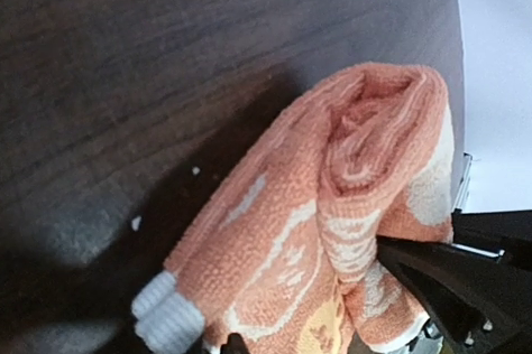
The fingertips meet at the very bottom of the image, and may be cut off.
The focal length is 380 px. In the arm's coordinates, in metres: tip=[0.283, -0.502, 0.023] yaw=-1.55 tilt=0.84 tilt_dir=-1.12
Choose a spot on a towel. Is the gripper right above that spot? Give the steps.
Towel: pixel (275, 266)
Where the gripper would land: (183, 330)
Gap right in the image ~ 0.016 m
Gap up in the image ~ 0.022 m
Image right, in the arm's axes = (cos(yaw), sin(yaw)) = (cos(-1.55), sin(-1.55)) = (0.021, -1.000)
Image up, in the arm's axes = (-sin(yaw), cos(yaw)) = (1.000, 0.021)
Move = gap right * image right + gap up * image up = 0.016 * (0.021, -1.000) + 0.022 * (1.000, 0.021) = (0.022, -0.016) m
Goal = tip + move = (0.283, -0.502) + (0.022, -0.016) = (0.305, -0.518) m
Length of the move = sqrt(0.022**2 + (-0.016)**2) = 0.027 m
Lined up (within 0.02 m)? 0.027 >= 0.02, so no
